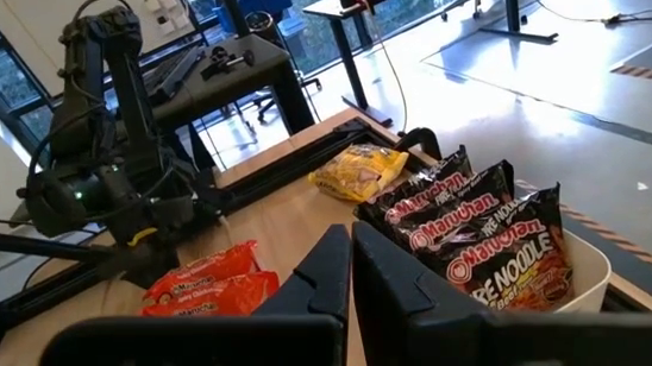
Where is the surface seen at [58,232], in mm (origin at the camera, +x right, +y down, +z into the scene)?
(-302, 56, 424)

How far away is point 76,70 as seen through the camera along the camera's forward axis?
51.6 cm

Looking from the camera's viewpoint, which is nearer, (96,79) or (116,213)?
(116,213)

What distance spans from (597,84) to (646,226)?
3.756 feet

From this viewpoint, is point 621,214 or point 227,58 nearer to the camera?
point 227,58

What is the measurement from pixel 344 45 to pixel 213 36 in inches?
47.87

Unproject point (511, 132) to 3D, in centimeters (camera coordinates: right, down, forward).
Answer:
(101.2, -27.8, 212.7)

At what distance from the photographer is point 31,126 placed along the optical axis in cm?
319.3

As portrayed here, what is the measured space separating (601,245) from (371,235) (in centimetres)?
161.3

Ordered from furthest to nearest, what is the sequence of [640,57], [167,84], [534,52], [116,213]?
1. [534,52]
2. [640,57]
3. [167,84]
4. [116,213]

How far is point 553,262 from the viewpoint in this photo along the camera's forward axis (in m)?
0.346

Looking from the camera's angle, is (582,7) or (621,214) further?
(582,7)

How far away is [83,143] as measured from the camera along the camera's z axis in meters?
0.474

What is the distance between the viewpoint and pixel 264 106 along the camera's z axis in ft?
11.937

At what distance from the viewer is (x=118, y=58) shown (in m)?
0.620

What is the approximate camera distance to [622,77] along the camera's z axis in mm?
2165

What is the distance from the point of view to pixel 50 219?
42.0cm

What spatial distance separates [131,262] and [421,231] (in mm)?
344

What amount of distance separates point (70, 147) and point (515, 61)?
297.9 centimetres

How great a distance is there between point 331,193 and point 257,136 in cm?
274.5

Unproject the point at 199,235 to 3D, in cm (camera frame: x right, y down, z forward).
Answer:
(-22.7, 9.4, 68.5)

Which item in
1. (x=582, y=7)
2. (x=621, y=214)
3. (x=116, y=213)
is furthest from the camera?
(x=582, y=7)

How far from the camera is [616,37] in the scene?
2547 mm
